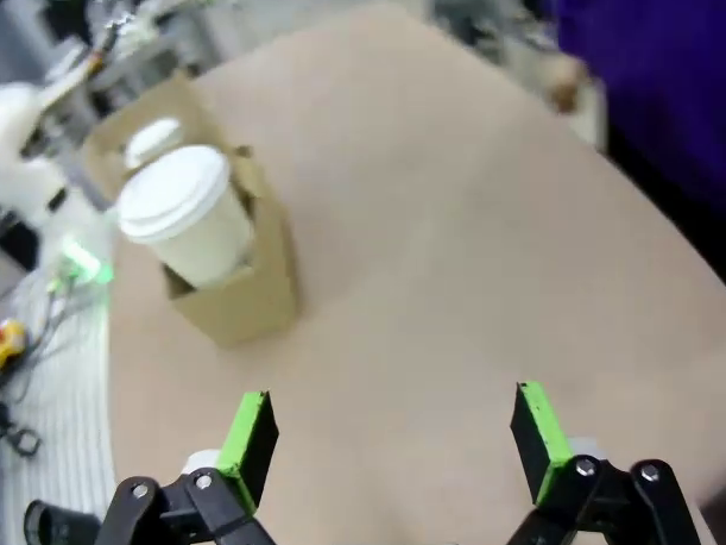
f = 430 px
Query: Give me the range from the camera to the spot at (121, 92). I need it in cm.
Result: 186.0 centimeters
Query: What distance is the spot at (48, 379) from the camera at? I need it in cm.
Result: 65.9 centimeters
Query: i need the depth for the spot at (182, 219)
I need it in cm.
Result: 27.9 centimeters
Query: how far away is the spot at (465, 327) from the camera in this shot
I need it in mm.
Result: 351 millimeters
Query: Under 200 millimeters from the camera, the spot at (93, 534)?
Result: nope
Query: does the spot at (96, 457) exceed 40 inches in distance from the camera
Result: nope
